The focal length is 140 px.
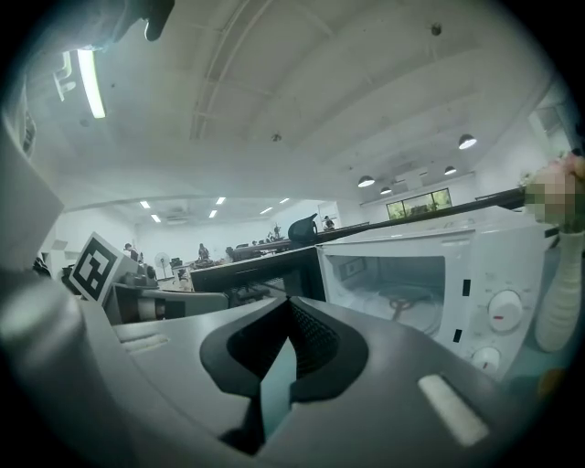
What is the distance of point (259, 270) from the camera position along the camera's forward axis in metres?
0.34

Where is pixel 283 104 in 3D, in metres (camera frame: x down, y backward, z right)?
(-2.320, -2.055, -0.137)

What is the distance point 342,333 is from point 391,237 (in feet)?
0.68

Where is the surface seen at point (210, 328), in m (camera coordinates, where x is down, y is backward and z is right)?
(0.047, -0.051, -0.038)

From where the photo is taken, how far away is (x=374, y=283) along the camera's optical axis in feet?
1.45

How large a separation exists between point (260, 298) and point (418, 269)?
19.17 inches

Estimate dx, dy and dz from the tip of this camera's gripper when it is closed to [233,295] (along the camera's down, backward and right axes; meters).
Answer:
(0.115, -0.210, -0.139)

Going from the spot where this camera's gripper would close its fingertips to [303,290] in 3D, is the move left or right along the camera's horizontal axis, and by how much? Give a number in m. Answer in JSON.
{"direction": "right", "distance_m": 0.043}

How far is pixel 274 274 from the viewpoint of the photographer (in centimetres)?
35.0

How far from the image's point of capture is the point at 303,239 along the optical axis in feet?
2.85

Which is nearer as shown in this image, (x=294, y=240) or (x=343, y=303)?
(x=343, y=303)

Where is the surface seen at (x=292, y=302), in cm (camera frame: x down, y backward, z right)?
(5.5, -9.8, 0.1)

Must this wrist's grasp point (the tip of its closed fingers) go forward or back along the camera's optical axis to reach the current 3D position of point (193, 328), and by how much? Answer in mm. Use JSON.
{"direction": "back", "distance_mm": 58}

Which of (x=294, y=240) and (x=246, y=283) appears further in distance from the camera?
(x=294, y=240)

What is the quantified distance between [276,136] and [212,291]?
9.849 feet

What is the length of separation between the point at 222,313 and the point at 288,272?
0.988ft

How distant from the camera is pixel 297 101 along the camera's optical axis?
6.720 feet

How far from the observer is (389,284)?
403mm

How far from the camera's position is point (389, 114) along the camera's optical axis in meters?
2.12

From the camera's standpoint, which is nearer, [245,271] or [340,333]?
[340,333]

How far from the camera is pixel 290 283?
1.184 ft

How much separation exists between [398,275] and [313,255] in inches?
13.23

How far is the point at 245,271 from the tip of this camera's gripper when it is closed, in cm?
25.2

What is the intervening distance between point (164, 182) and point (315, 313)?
11.306 ft

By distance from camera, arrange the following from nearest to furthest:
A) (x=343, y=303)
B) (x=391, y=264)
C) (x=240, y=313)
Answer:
(x=240, y=313) < (x=343, y=303) < (x=391, y=264)

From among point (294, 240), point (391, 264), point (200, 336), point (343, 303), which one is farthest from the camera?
point (294, 240)

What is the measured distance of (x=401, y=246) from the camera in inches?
6.95
